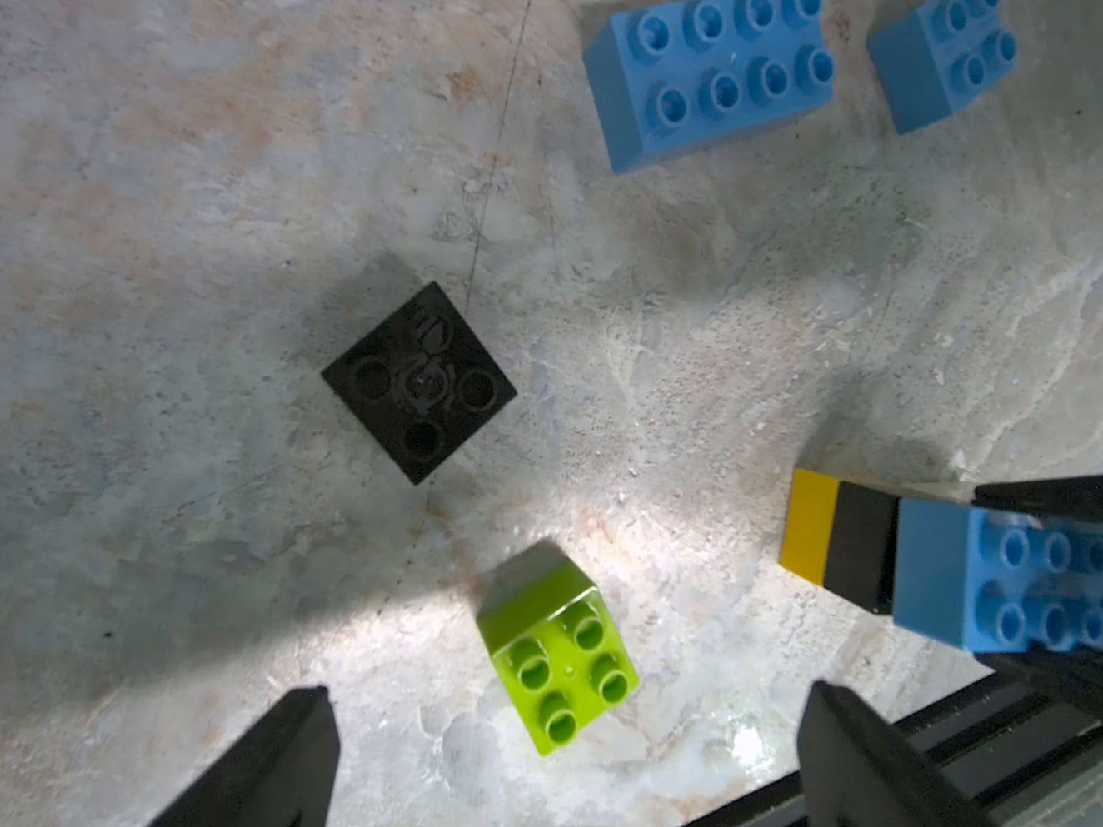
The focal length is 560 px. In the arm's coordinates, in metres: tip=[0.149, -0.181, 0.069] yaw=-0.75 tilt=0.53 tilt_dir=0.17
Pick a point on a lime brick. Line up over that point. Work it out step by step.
Lime brick: pixel (550, 633)
Going straight down, the gripper lands at: (489, 576)
Error right in the image ≈ 0.012 m
Error up in the image ≈ -0.010 m
Image right, in the arm's axes = (cos(yaw), sin(yaw)) = (cos(-0.75), sin(-0.75)) = (0.732, -0.682)
Image up, in the arm's axes = (-sin(yaw), cos(yaw)) = (0.682, 0.732)
Move = error right · image right + error up · image up = 0.012 · (0.732, -0.682) + (-0.010) · (0.682, 0.732) = (0.002, -0.016) m
New position = tip + move = (0.149, -0.181) + (0.002, -0.016) = (0.151, -0.197) m
Length of the move = √(0.002² + (-0.016)²) = 0.016 m
Lined up before moving (within 0.02 m)? 0.016 < 0.02, so yes
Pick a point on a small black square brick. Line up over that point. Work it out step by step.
Small black square brick: pixel (421, 383)
Going straight down, the gripper lands at: (489, 576)
Error right in the image ≈ -0.019 m
Error up in the image ≈ 0.051 m
Image right, in the arm's axes = (cos(yaw), sin(yaw)) = (cos(-0.75), sin(-0.75)) = (0.732, -0.682)
Image up, in the arm's axes = (-sin(yaw), cos(yaw)) = (0.682, 0.732)
Move = error right · image right + error up · image up = -0.019 · (0.732, -0.682) + 0.051 · (0.682, 0.732) = (0.021, 0.050) m
New position = tip + move = (0.149, -0.181) + (0.021, 0.050) = (0.170, -0.131) m
Length of the move = √(0.021² + 0.050²) = 0.054 m
Lined up before moving (within 0.02 m)? 0.054 ≥ 0.02, so no
